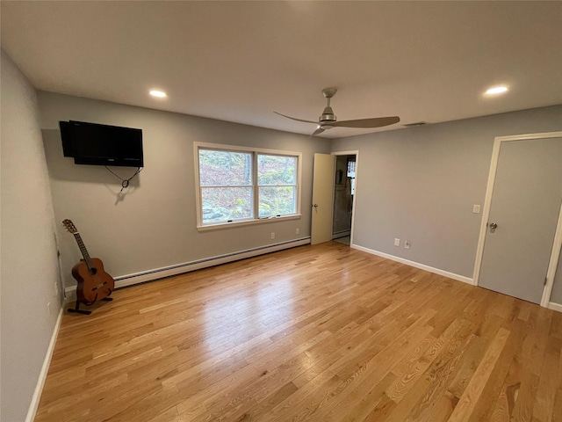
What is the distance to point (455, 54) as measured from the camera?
5.08 ft

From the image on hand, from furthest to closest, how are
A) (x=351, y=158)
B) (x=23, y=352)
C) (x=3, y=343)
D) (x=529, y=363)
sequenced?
(x=351, y=158) → (x=529, y=363) → (x=23, y=352) → (x=3, y=343)

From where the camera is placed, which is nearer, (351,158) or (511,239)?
(511,239)

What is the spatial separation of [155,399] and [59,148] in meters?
2.72

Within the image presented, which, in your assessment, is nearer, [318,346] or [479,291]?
[318,346]

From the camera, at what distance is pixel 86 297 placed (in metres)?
2.43

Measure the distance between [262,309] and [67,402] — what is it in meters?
1.64

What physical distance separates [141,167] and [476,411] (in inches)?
157

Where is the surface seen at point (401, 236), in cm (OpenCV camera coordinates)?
(221, 46, 405)

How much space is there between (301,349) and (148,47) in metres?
2.67

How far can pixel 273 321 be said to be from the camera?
2.36 meters

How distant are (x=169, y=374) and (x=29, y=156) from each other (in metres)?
2.16

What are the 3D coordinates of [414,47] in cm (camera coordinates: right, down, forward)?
(89, -109, 148)

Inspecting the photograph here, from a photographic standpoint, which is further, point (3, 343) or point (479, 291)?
point (479, 291)

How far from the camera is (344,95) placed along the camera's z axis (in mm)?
2361

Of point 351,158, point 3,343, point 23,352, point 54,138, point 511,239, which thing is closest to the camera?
point 3,343

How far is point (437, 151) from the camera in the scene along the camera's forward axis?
3512 millimetres

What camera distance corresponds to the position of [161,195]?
318 cm

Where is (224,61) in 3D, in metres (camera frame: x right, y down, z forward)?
(-0.44, -1.16, 1.73)

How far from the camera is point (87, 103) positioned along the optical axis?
257 cm

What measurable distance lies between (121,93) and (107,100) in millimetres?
408

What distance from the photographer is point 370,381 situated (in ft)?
5.54

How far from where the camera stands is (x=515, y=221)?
288cm
